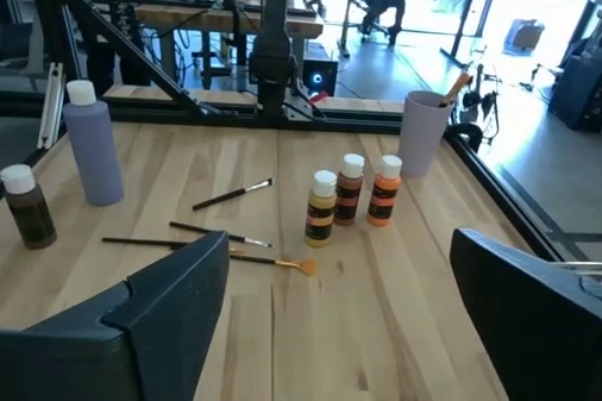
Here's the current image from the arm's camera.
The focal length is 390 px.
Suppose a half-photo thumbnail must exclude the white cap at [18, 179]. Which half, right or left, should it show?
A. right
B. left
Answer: A
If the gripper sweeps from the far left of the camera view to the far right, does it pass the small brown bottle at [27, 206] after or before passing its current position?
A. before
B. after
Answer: A
